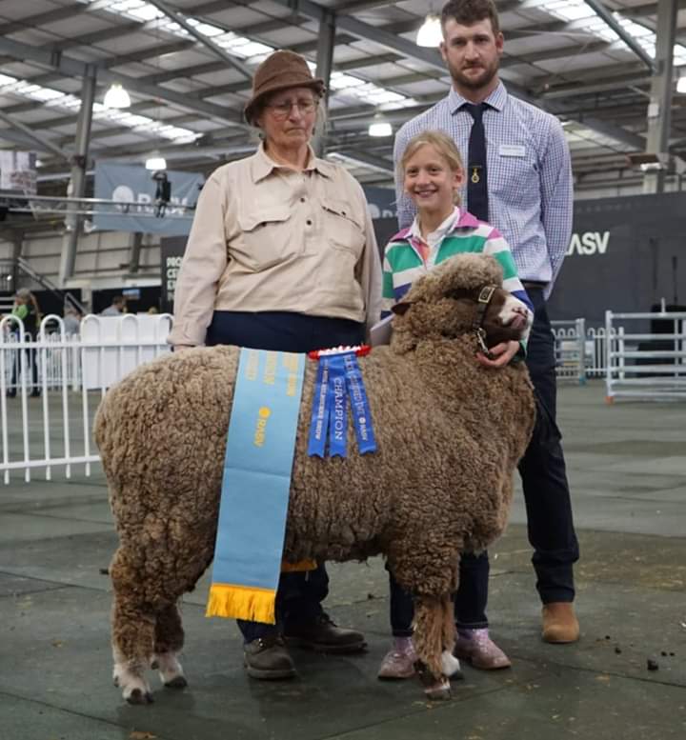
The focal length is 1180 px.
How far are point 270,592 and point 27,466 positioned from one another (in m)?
6.07

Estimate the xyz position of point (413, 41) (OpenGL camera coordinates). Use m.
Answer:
(1.54, 7.12, -25.48)

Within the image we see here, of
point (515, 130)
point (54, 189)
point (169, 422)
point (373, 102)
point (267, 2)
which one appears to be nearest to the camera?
point (169, 422)

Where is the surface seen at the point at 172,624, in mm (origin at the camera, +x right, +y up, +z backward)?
(-516, -772, -3574)

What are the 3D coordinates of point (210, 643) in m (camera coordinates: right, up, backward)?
(-0.47, -0.96, -4.12)

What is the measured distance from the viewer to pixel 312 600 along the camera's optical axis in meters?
4.12

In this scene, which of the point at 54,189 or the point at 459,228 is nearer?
the point at 459,228

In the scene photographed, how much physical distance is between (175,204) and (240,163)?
975 inches

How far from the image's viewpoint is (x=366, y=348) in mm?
3576

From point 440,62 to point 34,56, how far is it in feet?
30.1

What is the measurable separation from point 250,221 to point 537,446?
126 cm

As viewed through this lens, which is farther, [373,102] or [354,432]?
[373,102]

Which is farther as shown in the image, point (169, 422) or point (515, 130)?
point (515, 130)

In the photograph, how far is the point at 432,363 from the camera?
3525mm

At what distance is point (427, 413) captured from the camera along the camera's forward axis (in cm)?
344

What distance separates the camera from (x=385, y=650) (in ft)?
13.2

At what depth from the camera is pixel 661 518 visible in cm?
671

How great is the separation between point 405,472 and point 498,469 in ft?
1.02

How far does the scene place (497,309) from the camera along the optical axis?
3.48 metres

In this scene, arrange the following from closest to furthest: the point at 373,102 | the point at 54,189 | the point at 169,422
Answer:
1. the point at 169,422
2. the point at 373,102
3. the point at 54,189

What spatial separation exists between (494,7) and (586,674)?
2.18 m

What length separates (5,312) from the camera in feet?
107

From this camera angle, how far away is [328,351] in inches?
138
